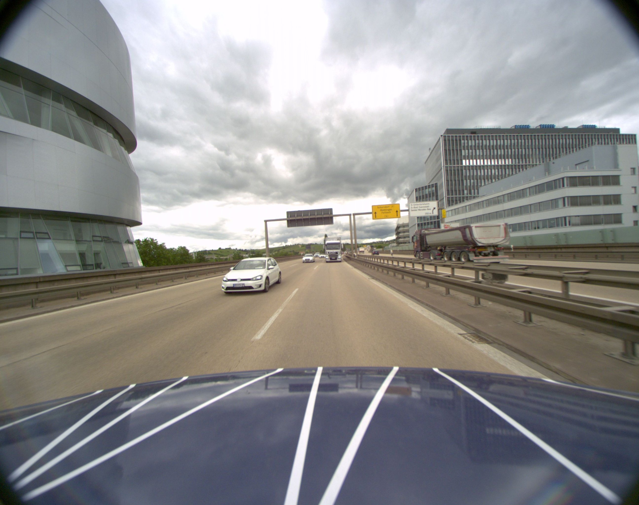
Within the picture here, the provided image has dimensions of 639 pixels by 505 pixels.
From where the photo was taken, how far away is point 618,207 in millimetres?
43016

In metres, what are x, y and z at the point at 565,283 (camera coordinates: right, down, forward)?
(4.76, 0.55, 4.36)

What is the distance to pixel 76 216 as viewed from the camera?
2602cm

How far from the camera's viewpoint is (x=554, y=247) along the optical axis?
18765 millimetres

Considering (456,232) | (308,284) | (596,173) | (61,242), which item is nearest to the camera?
(308,284)

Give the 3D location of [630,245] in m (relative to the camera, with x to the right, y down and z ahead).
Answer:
(19.32, -0.59, 14.01)

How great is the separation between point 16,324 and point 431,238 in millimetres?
26276

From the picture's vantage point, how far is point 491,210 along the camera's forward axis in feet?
190

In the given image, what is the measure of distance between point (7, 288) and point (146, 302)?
12.7ft

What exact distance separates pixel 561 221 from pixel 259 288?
5998 centimetres

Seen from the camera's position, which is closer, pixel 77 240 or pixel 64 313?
pixel 64 313

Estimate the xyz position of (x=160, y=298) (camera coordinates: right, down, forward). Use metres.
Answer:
(-6.84, 1.85, 9.58)

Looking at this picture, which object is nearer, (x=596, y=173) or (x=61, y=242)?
(x=61, y=242)

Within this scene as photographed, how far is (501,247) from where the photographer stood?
1449cm

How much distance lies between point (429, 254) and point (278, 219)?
80.9ft

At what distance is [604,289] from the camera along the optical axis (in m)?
3.75

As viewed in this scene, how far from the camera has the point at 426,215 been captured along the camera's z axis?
36.5 m

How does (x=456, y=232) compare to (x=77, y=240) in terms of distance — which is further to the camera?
(x=77, y=240)

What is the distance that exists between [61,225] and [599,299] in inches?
1610

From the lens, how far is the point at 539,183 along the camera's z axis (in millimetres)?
46241

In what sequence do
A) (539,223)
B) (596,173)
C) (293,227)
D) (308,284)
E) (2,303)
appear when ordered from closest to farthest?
(2,303), (308,284), (293,227), (596,173), (539,223)

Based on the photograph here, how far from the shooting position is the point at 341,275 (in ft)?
50.6

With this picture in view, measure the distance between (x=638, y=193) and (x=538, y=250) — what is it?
1947 inches
